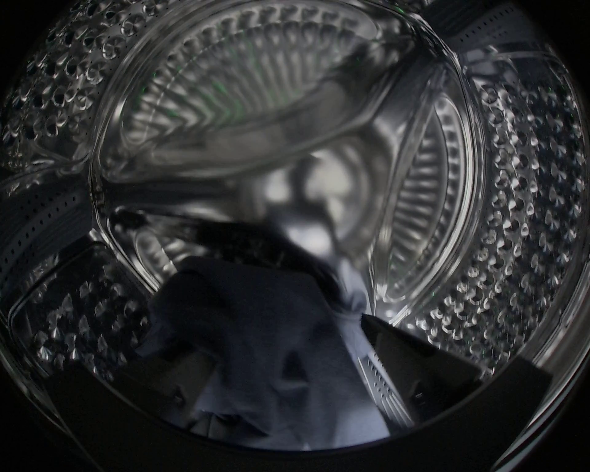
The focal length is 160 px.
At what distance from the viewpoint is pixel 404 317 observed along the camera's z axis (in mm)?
219

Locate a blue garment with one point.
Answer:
[263,319]

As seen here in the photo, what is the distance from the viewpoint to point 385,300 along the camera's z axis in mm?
214

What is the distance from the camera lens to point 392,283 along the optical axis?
20.0cm
